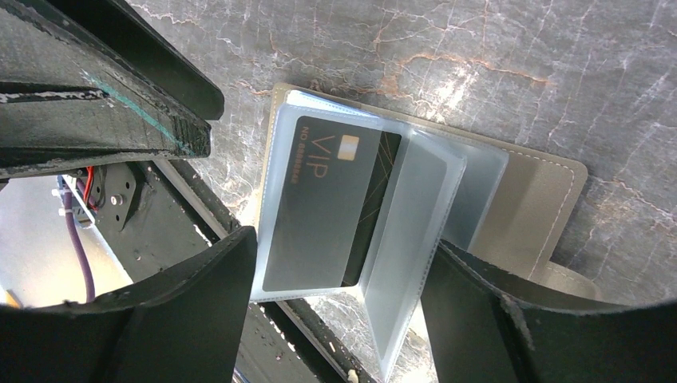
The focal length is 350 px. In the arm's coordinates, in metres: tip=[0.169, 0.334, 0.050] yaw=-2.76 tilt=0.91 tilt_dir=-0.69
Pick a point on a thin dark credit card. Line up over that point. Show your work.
Thin dark credit card: at (332, 191)
Where the gripper would land: (343, 229)
Offset right in the picture ≈ 0.000 m
Offset up in the picture ≈ 0.018 m
Picture right, in the arm's axes = (cos(yaw), sin(yaw)) = (cos(-2.76), sin(-2.76)) = (-0.928, -0.372)
Picture up, in the arm's axes = (-sin(yaw), cos(yaw)) = (0.372, -0.928)
Move = offset right · picture right + offset up · picture up = 0.000 · (-0.928, -0.372) + 0.018 · (0.372, -0.928) = (0.007, -0.017) m
New position = tip + move = (0.169, 0.334) + (0.007, -0.017) = (0.176, 0.317) m
Length of the move = √(0.007² + (-0.017)²) = 0.018 m
Lined up before the move (within 0.02 m)? 0.018 < 0.02, so yes
